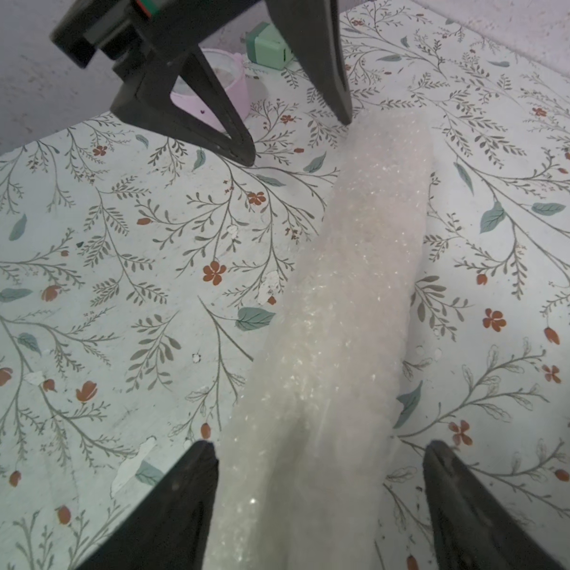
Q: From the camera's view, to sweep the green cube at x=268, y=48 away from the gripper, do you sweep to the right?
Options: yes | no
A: no
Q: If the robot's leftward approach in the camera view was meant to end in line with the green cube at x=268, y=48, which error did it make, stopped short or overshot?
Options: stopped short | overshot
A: stopped short
